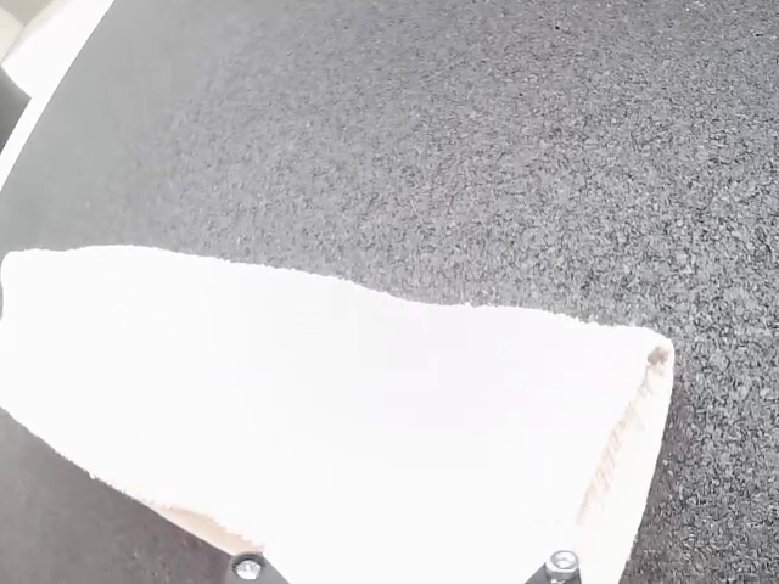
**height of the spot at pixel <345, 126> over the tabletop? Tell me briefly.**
Measured up from the tabletop, the spot at pixel <345, 126> is at 0.0 cm.

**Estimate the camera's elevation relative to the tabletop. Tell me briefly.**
The lens's height over the tabletop is 17.3 cm.

